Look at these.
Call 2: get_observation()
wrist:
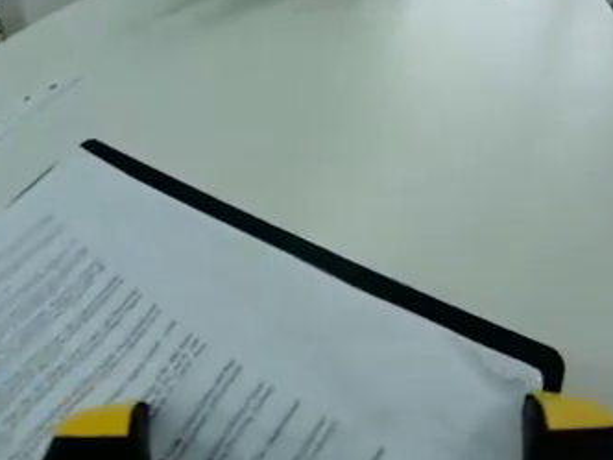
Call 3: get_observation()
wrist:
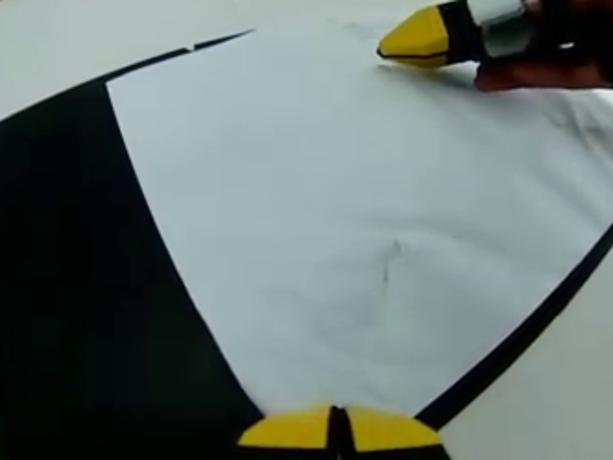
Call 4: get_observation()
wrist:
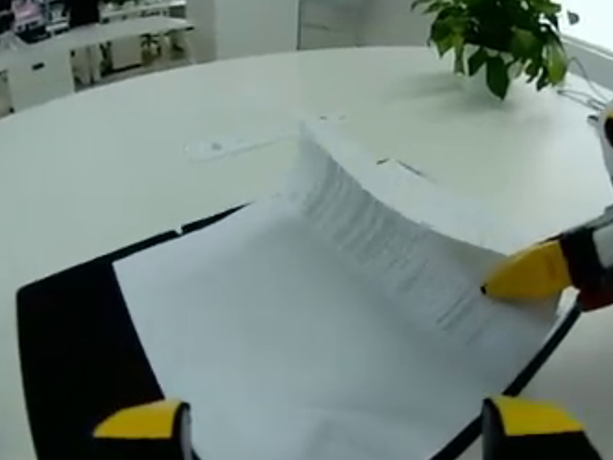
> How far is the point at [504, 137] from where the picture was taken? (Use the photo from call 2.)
22.9 cm
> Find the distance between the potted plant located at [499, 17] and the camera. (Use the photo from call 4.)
72.7 cm
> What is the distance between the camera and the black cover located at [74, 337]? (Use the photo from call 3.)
13.5 cm
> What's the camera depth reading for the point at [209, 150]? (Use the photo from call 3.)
20.5 cm
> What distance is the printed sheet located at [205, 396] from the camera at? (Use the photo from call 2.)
12.3 cm
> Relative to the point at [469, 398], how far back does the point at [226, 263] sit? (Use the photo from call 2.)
4.9 cm
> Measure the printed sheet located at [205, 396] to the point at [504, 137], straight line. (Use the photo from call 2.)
23.1 cm
